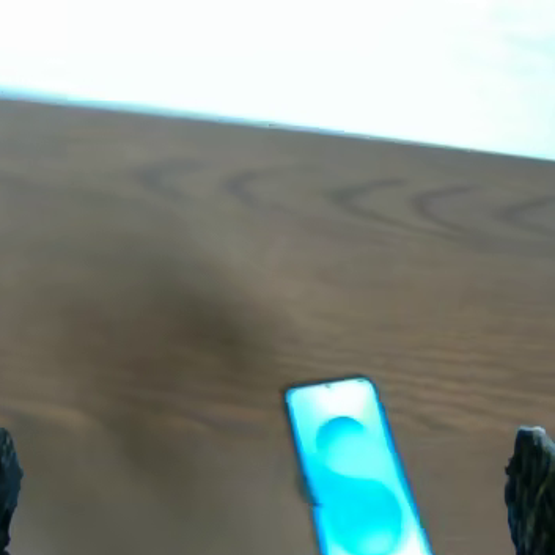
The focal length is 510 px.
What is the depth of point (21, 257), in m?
0.425
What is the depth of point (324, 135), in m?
0.590
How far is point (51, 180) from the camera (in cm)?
47.7
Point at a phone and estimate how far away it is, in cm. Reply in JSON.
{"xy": [356, 470], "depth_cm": 37.1}
